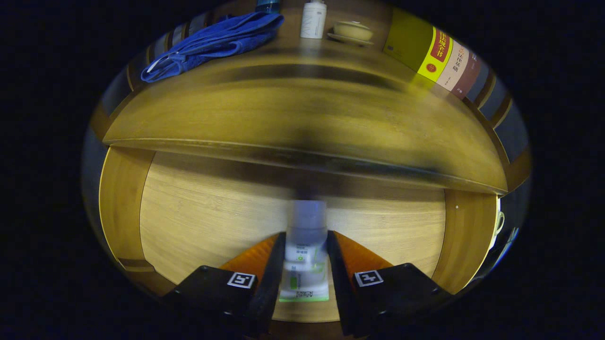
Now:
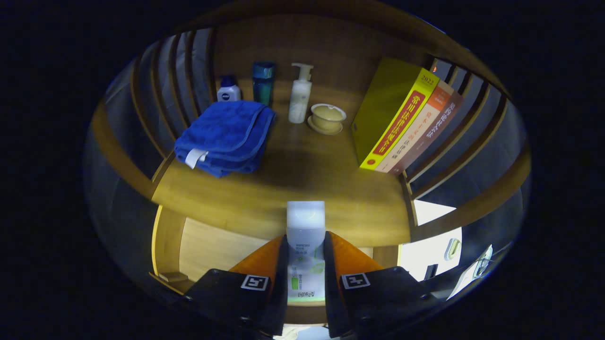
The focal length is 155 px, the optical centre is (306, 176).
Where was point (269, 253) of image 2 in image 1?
on the gripper
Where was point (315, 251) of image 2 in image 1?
moved
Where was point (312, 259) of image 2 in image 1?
moved
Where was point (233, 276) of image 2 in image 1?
on the gripper
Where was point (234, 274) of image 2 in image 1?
on the gripper
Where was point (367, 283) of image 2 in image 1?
on the gripper
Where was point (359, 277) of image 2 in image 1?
on the gripper
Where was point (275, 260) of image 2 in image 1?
on the gripper
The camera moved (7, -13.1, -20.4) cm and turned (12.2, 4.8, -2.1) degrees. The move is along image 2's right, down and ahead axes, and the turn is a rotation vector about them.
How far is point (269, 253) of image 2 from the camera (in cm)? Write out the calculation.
Same point in image 1: it moves with the camera, so can't triangulate
Depth by eye ~ 10.4 cm
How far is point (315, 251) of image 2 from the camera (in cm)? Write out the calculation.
Same point in image 1: it moved, so can't triangulate
Depth by eye ~ 12.4 cm
